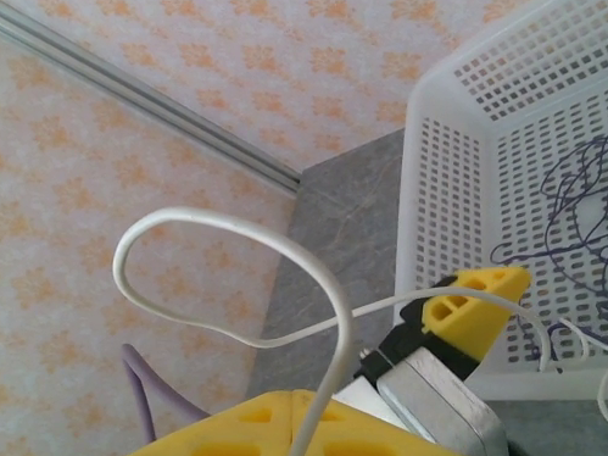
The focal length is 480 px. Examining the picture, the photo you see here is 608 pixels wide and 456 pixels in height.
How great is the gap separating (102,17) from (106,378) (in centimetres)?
49.8

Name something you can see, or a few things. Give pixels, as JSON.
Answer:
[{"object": "white cable", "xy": [229, 268]}]

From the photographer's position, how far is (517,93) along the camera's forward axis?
507mm

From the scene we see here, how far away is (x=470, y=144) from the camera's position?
531 mm

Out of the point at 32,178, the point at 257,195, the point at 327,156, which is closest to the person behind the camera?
the point at 32,178

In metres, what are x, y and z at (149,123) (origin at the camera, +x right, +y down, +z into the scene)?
(-0.254, -0.170, 0.775)

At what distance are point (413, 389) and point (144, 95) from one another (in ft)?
2.307

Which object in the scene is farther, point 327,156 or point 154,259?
point 327,156

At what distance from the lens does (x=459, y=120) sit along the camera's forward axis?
536mm

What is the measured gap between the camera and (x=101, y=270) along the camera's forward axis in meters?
0.691

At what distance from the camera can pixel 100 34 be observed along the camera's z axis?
0.664 metres

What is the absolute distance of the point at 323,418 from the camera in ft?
0.256

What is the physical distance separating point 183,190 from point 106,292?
0.206 metres

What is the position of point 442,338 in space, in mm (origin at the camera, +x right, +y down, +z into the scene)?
(73, 58, 253)

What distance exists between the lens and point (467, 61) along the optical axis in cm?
50.0

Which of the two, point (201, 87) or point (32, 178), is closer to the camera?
point (32, 178)

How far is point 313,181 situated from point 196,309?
296 mm

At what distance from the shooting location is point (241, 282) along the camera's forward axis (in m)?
0.831
